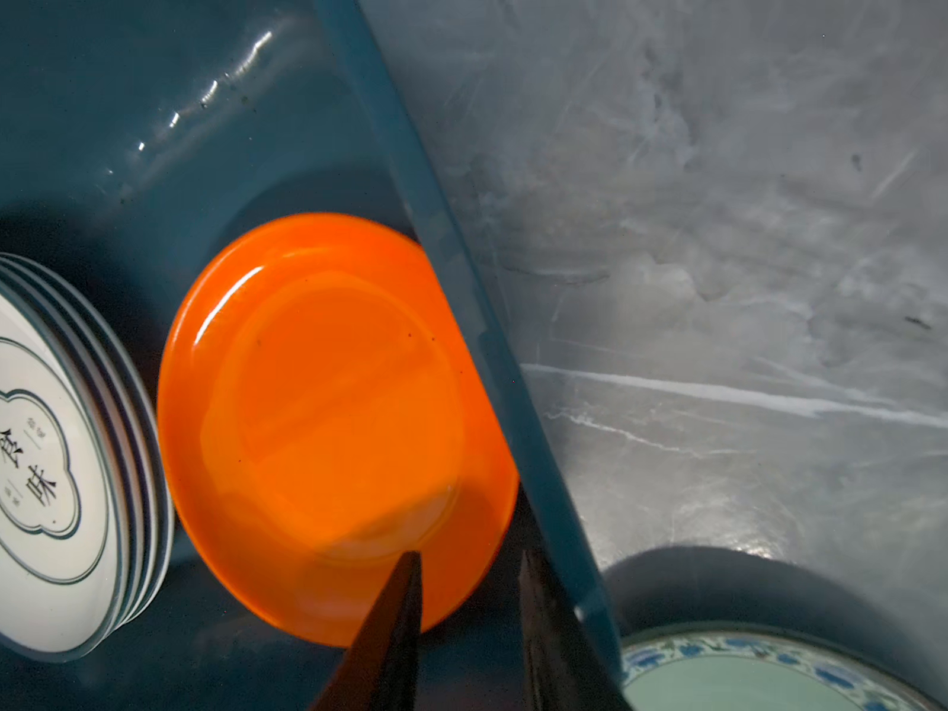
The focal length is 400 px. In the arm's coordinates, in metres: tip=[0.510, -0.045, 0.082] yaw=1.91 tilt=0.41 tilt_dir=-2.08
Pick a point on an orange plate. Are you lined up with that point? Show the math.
Orange plate: pixel (336, 448)
Going straight down, the gripper lands at: (512, 451)
Offset right in the image ≈ -0.067 m
Offset up in the image ≈ 0.001 m
Image right, in the arm's axes = (cos(yaw), sin(yaw)) = (cos(1.91), sin(1.91)) = (-0.333, 0.943)
Image up, in the arm's axes = (-sin(yaw), cos(yaw)) = (-0.943, -0.333)
Move = offset right * image right + offset up * image up = -0.067 * (-0.333, 0.943) + 0.001 * (-0.943, -0.333) = (0.021, -0.064) m
Goal = tip + move = (0.510, -0.045) + (0.021, -0.064) = (0.531, -0.109) m
Distance to move = sqrt(0.021^2 + (-0.064)^2) = 0.067 m
Lined up (within 0.02 m)? 0.067 >= 0.02, so no
